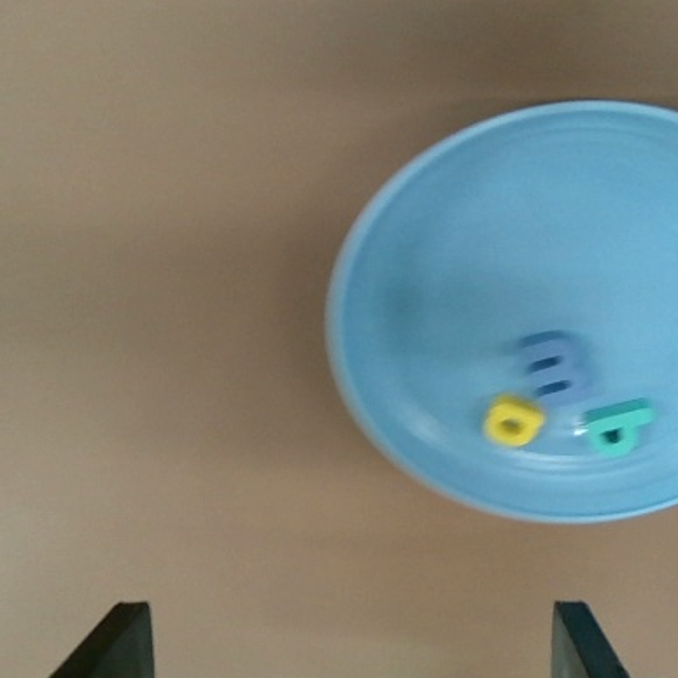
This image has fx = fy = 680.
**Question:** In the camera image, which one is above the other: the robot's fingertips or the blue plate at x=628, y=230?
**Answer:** the blue plate at x=628, y=230

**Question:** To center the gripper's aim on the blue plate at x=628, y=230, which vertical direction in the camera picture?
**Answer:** up

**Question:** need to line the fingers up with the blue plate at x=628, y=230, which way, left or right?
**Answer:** right

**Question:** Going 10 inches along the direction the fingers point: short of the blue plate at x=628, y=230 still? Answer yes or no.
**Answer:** no

